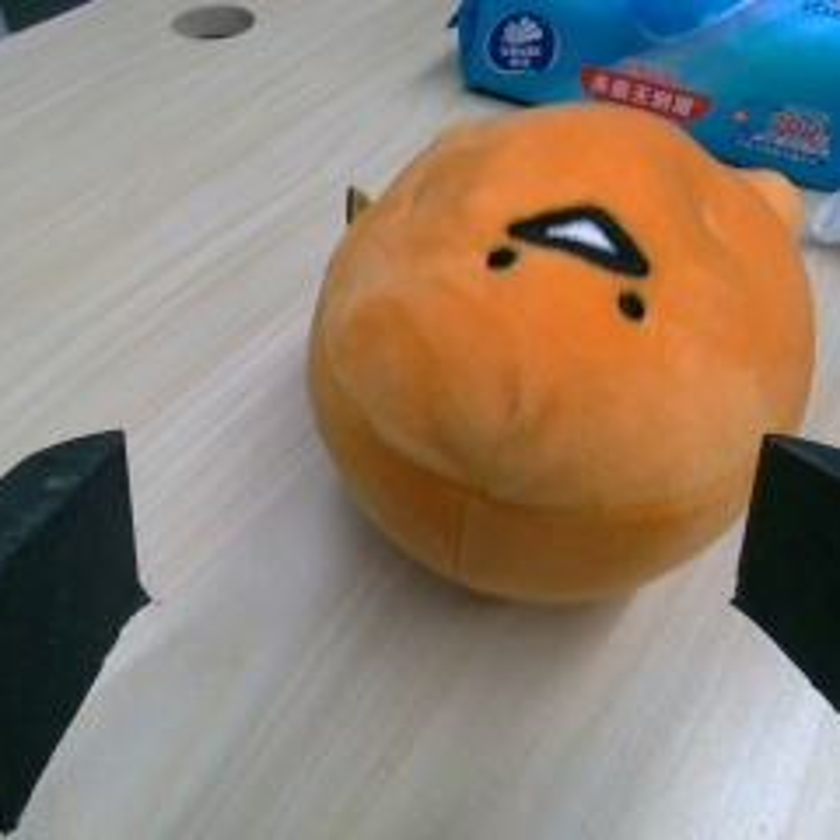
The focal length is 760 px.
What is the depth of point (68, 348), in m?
0.278
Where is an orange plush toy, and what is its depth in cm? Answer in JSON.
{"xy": [565, 341], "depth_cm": 14.1}
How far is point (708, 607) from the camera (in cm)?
21.2
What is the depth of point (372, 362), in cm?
15.5
